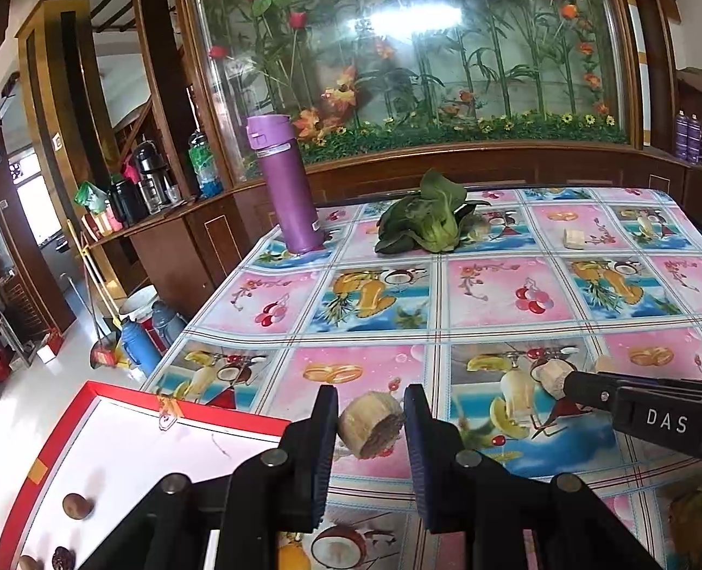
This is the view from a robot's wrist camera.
What distance separates the pale block at [574, 238] from the camera (centimetres)? Roughly is fine.
35
Relative to the camera, is the surface at [494, 416] farther off than the red box at [117, 397]? Return a boolean.
false
Need depth of the purple bottle at [288, 185] from the camera. [centimetres] Roughly is fine.
47
